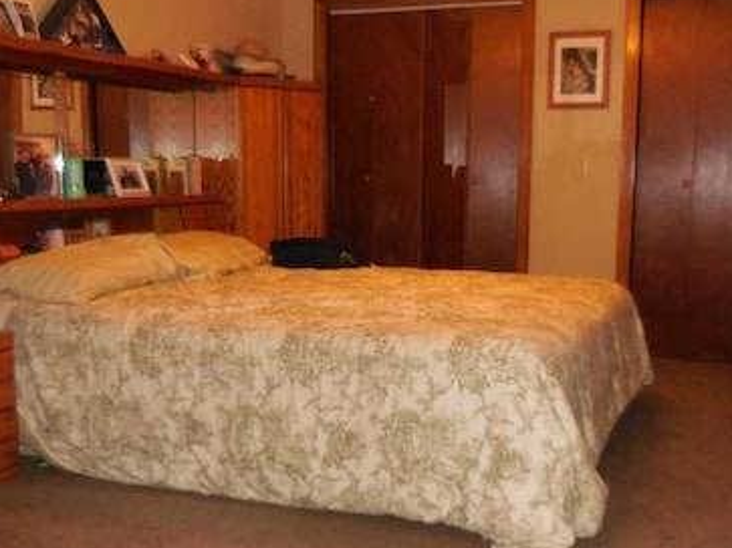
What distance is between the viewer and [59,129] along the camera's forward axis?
4.39m

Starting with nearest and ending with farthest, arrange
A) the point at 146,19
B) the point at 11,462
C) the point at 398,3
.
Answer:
the point at 11,462 → the point at 146,19 → the point at 398,3

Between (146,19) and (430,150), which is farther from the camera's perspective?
(430,150)

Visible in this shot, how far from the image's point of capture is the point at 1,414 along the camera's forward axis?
3.40 metres

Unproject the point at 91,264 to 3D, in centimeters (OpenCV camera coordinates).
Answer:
(-105, -3, 369)

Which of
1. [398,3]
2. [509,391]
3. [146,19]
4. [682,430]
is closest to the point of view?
[509,391]

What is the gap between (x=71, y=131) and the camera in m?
4.47

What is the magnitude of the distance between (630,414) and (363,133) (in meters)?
2.72

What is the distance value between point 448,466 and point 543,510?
0.31 metres

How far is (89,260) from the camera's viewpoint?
3717 mm

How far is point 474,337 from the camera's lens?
288 cm

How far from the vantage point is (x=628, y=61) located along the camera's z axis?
558 centimetres

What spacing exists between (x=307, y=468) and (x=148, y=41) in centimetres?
294

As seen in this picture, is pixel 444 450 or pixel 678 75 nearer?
pixel 444 450

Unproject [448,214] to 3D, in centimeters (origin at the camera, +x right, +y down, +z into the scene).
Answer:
(52, -37, 604)

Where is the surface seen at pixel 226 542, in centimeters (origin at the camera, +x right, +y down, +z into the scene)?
(-42, 81, 284)

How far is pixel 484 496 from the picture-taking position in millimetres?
2766

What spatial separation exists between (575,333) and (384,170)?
317 cm

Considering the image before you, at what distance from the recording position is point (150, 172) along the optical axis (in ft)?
16.1

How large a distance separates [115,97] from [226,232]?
2.97ft

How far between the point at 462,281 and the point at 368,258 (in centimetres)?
211

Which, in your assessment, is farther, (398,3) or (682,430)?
(398,3)

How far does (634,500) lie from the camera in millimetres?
3189
